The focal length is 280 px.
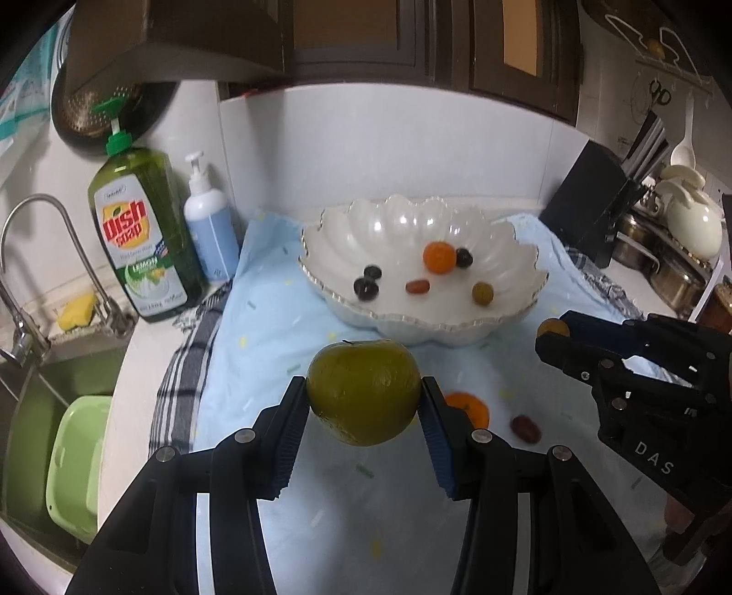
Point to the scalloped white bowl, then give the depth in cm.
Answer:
(513,247), 32.8 cm

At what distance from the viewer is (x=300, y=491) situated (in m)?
0.171

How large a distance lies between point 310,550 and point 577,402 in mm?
271

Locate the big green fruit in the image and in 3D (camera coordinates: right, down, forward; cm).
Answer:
(364, 398), at (0.1, 3.0, 9.5)

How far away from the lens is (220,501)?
4.8cm

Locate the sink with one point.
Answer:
(41, 412)

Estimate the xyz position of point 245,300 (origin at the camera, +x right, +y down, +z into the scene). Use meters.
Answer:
(-0.146, -0.014, 0.330)

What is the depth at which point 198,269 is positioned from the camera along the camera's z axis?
0.328 m

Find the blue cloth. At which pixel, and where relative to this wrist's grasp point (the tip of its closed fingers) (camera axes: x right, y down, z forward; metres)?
(256,348), offset (-0.109, 0.004, 0.143)

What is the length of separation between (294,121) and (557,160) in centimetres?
53.3

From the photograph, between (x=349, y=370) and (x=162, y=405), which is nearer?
(x=349, y=370)

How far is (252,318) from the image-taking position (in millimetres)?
308

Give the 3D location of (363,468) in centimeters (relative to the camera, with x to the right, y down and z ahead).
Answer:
(0.0, 11.8, 18.7)

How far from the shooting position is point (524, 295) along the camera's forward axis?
0.261 metres

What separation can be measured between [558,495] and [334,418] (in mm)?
79

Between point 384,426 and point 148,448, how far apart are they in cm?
23.9

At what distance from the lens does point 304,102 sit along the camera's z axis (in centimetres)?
29.0

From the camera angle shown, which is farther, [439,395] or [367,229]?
[367,229]

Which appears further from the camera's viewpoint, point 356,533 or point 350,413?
point 356,533

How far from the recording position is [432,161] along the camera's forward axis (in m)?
0.397

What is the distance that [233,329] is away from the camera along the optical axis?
11.41 inches
